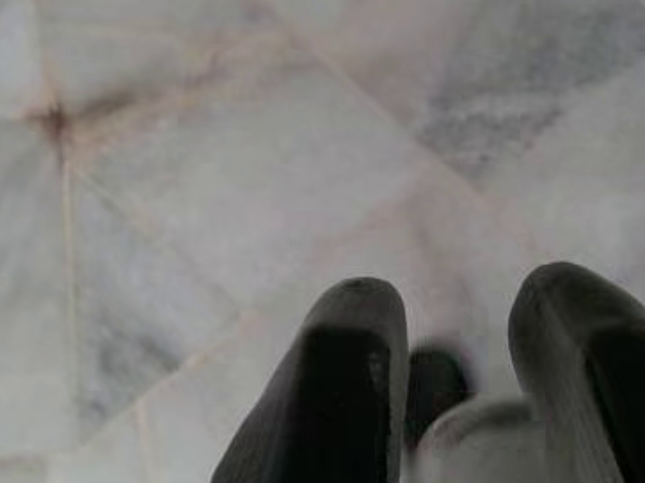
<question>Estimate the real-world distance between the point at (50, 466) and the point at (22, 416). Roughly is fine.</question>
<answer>About 5 cm</answer>
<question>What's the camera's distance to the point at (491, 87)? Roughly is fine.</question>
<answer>About 66 cm</answer>
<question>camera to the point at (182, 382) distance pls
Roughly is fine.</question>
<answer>About 66 cm</answer>
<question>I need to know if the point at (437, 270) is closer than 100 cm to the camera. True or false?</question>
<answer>True</answer>
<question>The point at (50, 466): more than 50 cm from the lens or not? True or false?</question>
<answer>True</answer>
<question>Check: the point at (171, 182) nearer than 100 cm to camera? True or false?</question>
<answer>True</answer>
